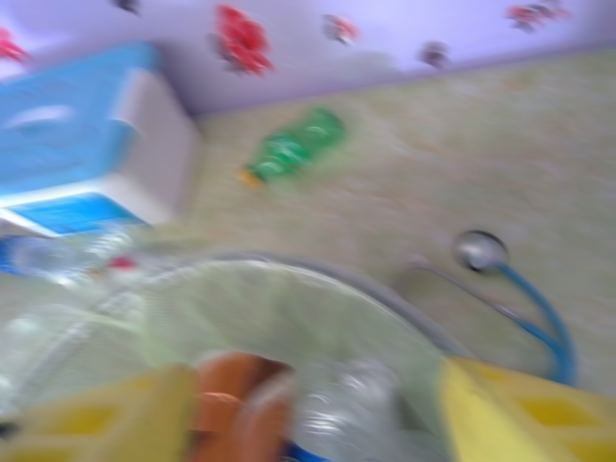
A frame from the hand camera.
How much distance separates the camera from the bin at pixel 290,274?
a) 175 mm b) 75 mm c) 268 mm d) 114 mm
a) 175 mm
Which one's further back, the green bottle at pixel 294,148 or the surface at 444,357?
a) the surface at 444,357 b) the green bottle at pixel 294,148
b) the green bottle at pixel 294,148
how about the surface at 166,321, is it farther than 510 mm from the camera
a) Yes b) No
b) No
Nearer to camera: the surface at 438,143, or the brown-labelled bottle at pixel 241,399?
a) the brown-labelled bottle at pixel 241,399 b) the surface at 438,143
a) the brown-labelled bottle at pixel 241,399
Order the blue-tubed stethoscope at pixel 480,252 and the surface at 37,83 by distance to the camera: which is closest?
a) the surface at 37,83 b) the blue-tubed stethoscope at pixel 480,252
b) the blue-tubed stethoscope at pixel 480,252
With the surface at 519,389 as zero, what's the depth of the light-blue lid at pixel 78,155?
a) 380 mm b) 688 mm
a) 380 mm
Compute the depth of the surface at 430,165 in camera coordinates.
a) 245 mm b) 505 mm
b) 505 mm
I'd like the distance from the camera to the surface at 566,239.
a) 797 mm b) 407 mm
b) 407 mm
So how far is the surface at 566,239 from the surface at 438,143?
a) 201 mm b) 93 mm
a) 201 mm
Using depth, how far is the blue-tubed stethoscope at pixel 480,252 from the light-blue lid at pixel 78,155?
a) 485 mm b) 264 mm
a) 485 mm
